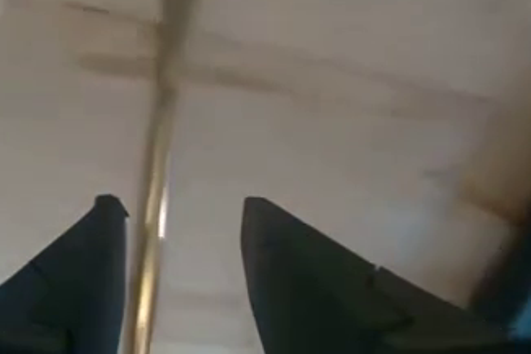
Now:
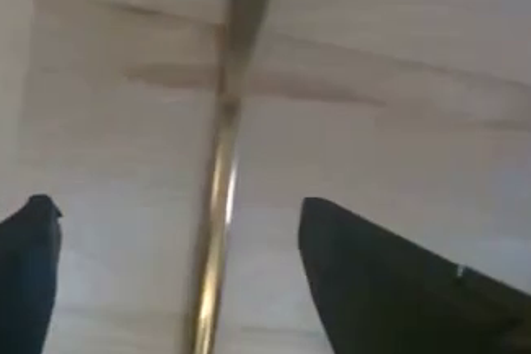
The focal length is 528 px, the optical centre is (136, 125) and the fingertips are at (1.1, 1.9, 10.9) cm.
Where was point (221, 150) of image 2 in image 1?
[159, 133]
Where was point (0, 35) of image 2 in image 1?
out of view
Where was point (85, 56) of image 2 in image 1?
[43, 48]
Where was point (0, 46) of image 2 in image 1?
out of view
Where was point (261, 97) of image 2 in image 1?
[192, 84]
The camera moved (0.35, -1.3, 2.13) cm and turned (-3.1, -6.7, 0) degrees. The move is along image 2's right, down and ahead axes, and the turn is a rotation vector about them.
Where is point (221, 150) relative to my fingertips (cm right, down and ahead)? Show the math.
Match in image 1: (159, 133)
Lens distortion: small
With the camera's turn undone = (159, 133) rotated by (3.1, 6.7, 0) degrees = (222, 104)
Parallax in y = 104 - 150 = -46 px
Pixels from centre = 104 - 125 = -21 px
Depth = (focal length * move down - pixels from centre * move ahead) / parallax = (528 * (-1.3) - (-21) * 2.13) / (-46) = (-686.4 - (-44.73)) / (-46) = -641.67 / (-46) = 13.9 cm
Right of the camera = (x - centre x) * depth / focal length = (221 - 136) * 13.9 / 528 = 2.2 cm
Down from the camera = (y - centre y) * depth / focal length = (150 - 125) * 13.9 / 528 = 0.7 cm
From the fingertips = (right, down, depth) - fingertips = (2.2, 0.7, 13.9) - (1.1, 1.9, 10.9) = (1.1, -1.2, 3.0) cm
Between the fingers? no
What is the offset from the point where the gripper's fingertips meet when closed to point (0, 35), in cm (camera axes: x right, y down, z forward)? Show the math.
Match in image 1: out of view, so can't triangulate
Depth by eye: about 12.4 cm
Right of the camera = (x - centre x) * depth / focal length = (0 - 136) * 12.4 / 528 = -3.2 cm
Down from the camera = (y - centre y) * depth / focal length = (35 - 125) * 12.4 / 528 = -2.1 cm
From the fingertips = (right, down, depth) - fingertips = (-3.2, -2.1, 12.4) - (1.1, 1.9, 10.9) = (-4.3, -4.0, 1.5) cm
Between the fingers? no
